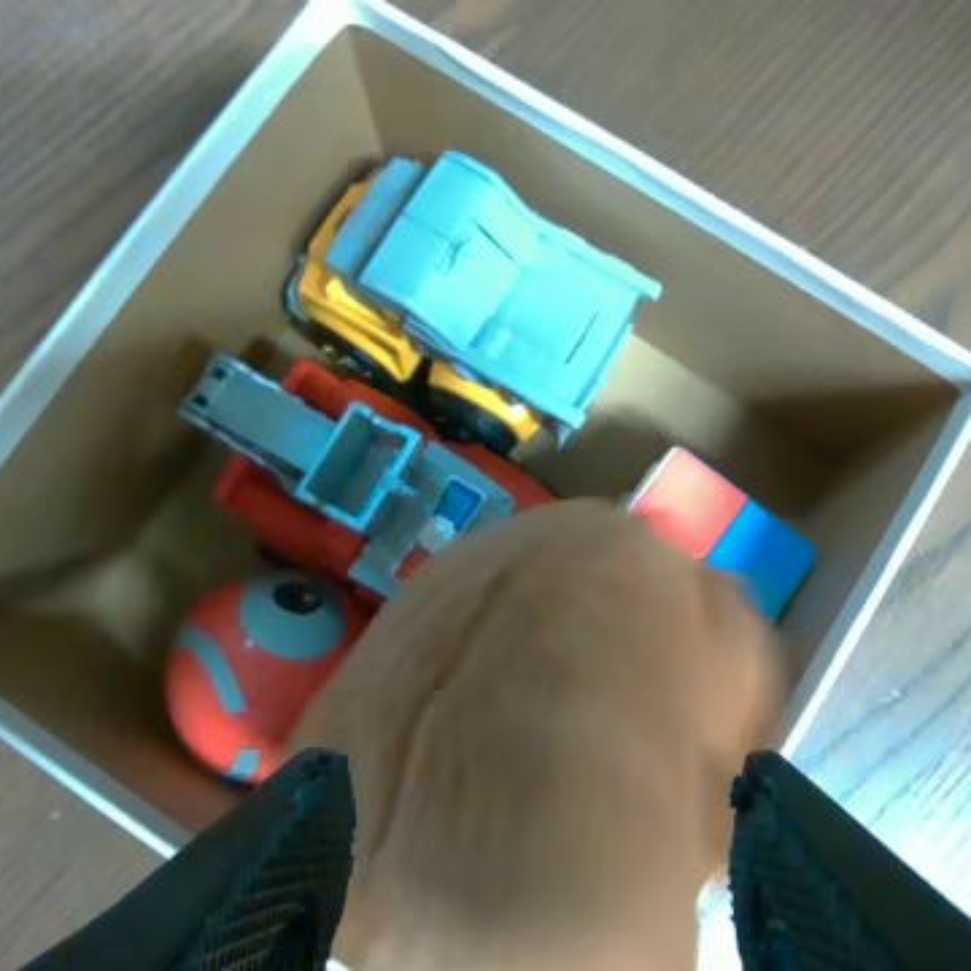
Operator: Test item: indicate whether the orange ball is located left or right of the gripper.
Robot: left
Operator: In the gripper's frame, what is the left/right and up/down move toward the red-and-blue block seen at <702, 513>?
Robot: 4.8 cm right, 3.8 cm down
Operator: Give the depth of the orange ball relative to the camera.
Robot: 22.1 cm
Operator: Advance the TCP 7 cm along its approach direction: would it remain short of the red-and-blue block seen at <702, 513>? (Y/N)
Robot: Y
